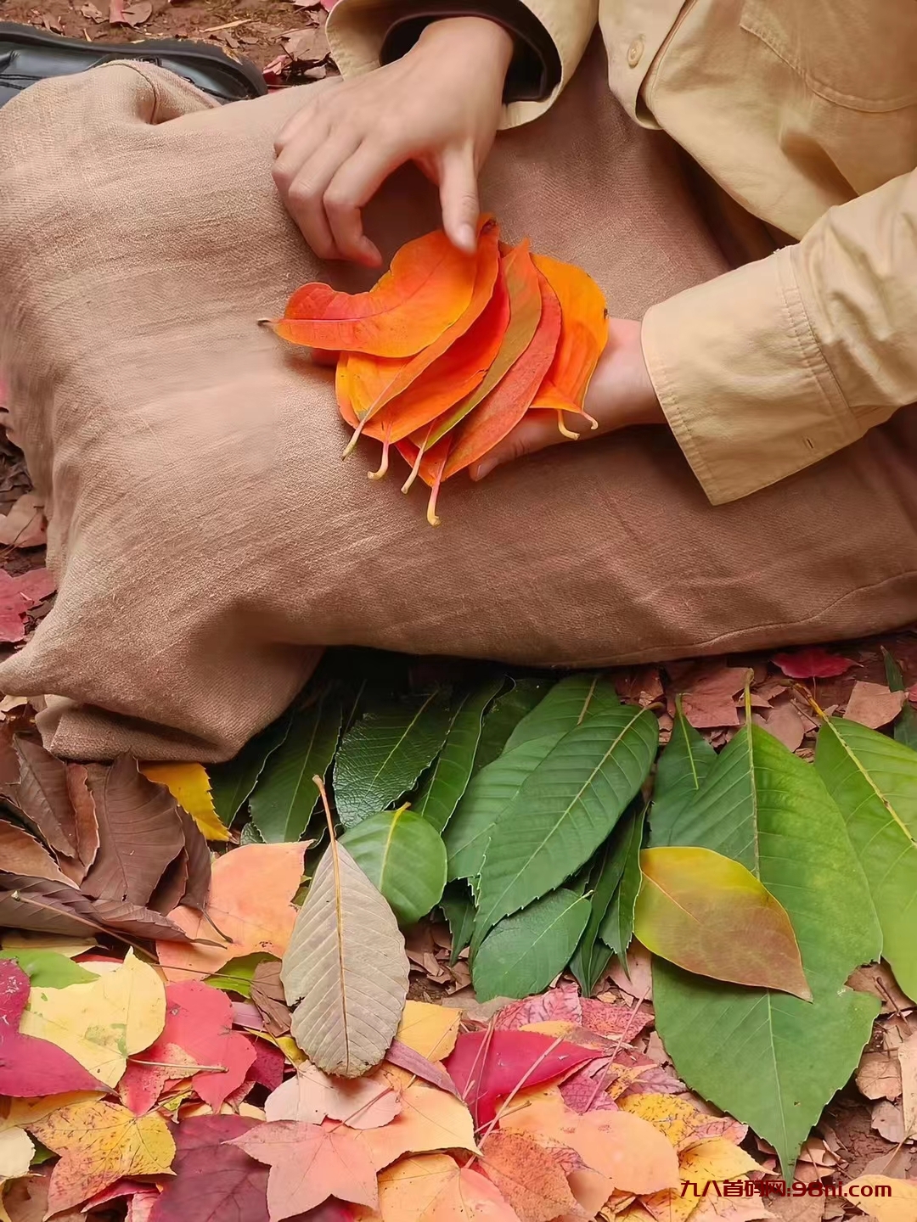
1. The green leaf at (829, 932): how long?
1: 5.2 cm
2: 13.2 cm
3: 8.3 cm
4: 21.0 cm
4
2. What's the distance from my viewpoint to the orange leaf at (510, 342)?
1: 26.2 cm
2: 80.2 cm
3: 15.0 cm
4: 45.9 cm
2
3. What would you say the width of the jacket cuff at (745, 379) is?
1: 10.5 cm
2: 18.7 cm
1
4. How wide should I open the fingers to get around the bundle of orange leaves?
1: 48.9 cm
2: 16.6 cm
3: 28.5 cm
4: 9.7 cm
2
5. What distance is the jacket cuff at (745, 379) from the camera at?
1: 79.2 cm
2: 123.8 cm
1
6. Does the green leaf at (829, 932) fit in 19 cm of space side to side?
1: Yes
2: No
1
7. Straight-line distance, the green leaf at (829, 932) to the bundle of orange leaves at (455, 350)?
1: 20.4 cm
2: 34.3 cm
2
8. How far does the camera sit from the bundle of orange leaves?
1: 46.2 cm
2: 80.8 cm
2
